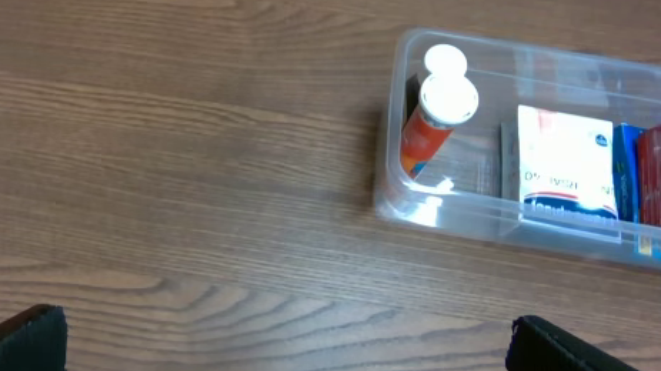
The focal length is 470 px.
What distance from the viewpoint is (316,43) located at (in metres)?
0.451

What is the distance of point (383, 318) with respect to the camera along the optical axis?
36.8 centimetres

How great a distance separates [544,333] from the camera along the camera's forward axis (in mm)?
89

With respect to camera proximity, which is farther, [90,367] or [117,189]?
[117,189]

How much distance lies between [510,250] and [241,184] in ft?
0.760

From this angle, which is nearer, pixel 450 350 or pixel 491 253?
pixel 450 350

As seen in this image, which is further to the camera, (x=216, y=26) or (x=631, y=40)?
(x=631, y=40)

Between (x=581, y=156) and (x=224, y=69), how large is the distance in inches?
12.40

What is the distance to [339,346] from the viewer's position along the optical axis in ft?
1.170

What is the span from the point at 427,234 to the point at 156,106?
0.262m

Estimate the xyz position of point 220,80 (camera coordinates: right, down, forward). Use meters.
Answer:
(-0.103, -0.098, 0.421)

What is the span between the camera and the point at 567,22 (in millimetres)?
505

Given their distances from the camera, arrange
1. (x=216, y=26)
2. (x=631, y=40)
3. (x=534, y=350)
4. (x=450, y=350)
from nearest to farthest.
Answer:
(x=534, y=350) → (x=450, y=350) → (x=216, y=26) → (x=631, y=40)

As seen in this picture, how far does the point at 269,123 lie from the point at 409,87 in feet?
0.428

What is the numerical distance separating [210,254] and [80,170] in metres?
0.134

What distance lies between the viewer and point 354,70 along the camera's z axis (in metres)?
0.446

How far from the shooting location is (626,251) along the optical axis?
375 millimetres

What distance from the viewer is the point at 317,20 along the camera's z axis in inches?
18.18

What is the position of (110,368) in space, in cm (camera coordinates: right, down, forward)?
(-16.0, 13.3, 32.6)

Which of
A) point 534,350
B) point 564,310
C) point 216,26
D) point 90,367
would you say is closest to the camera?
point 534,350

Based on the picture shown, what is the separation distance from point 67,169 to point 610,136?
1.496 ft

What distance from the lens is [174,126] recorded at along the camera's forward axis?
1.310ft

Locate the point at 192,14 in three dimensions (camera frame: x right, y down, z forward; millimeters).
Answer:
(-138, -170, 443)
